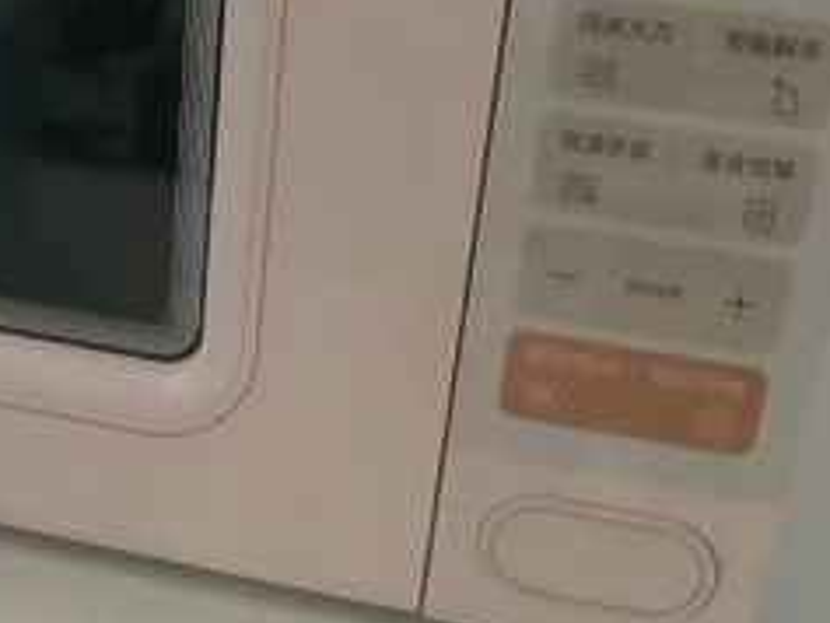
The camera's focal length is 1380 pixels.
Q: How long is the button at (593, 558) at its longest point in millimetres? Format: JSON
A: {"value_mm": 58}
